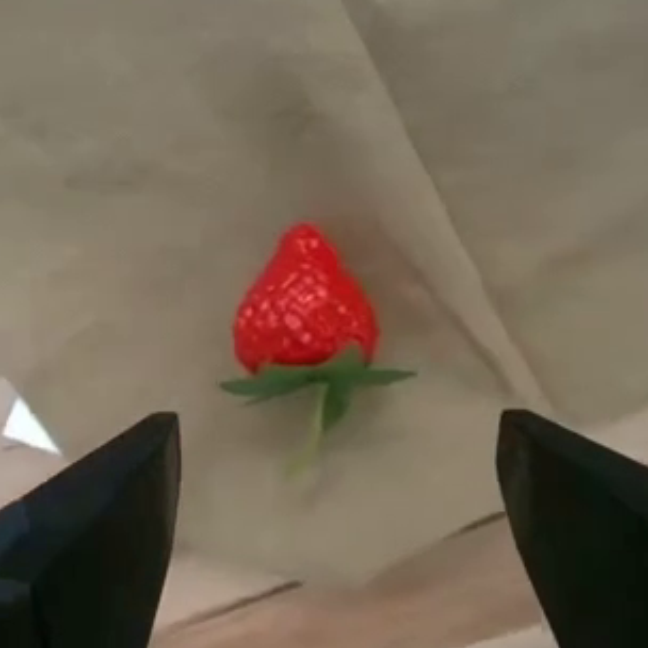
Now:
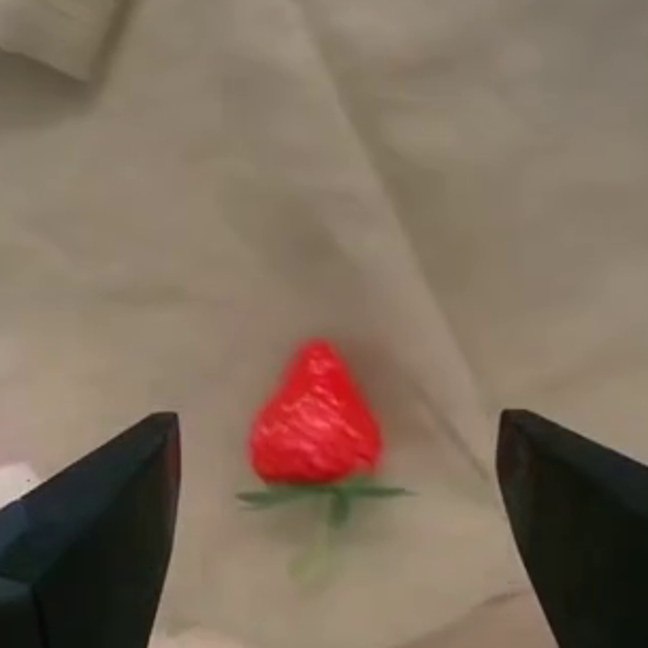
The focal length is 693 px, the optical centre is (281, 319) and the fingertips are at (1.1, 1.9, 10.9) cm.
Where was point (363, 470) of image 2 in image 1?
[357, 351]
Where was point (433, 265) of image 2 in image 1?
[424, 128]
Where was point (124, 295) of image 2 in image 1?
[92, 174]
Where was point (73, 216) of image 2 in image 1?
[33, 89]
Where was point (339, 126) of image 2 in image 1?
out of view
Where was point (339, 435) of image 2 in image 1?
[330, 314]
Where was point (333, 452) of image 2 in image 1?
[324, 332]
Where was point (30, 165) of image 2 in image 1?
out of view
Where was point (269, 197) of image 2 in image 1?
[245, 63]
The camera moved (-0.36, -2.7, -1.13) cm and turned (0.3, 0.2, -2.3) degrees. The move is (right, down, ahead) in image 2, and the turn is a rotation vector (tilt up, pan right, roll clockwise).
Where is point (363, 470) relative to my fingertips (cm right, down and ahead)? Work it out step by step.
Match in image 1: (357, 351)
Lens distortion: small
Corrected for the turn = (357, 351) rotated by (-0.3, -0.2, 2.3) degrees = (353, 358)
Shift in y = 358 - 470 = -112 px
Pixels from centre = 358 - 319 = 39 px
Depth = (focal length · move down - pixels from centre · move ahead) / shift = (693 · (-2.7) - 39 · (-1.13)) / (-112) = (-1871.1 - (-44.07)) / (-112) = -1827.03 / (-112) = 16.3 cm
Right of the camera = (x - centre x) · depth / focal length = (363 - 281) · 16.3 / 693 = 1.9 cm
Down from the camera = (y - centre y) · depth / focal length = (470 - 319) · 16.3 / 693 = 3.6 cm
From the fingertips = (right, down, depth) - fingertips = (1.9, 3.6, 16.3) - (1.1, 1.9, 10.9) = (0.8, 1.7, 5.4) cm
Between the fingers? no
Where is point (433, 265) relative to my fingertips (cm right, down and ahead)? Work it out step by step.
Match in image 1: (424, 128)
Lens distortion: small
Corrected for the turn = (424, 128) rotated by (-0.3, -0.2, 2.3) degrees = (429, 138)
Shift in y = 138 - 265 = -127 px
Pixels from centre = 138 - 319 = -181 px
Depth = (focal length · move down - pixels from centre · move ahead) / shift = (693 · (-2.7) - (-181) · (-1.13)) / (-127) = (-1871.1 - 204.53) / (-127) = -2075.63 / (-127) = 16.3 cm
Right of the camera = (x - centre x) · depth / focal length = (433 - 281) · 16.3 / 693 = 3.6 cm
Down from the camera = (y - centre y) · depth / focal length = (265 - 319) · 16.3 / 693 = -1.3 cm
From the fingertips = (right, down, depth) - fingertips = (3.6, -1.3, 16.3) - (1.1, 1.9, 10.9) = (2.5, -3.2, 5.4) cm
Between the fingers? no
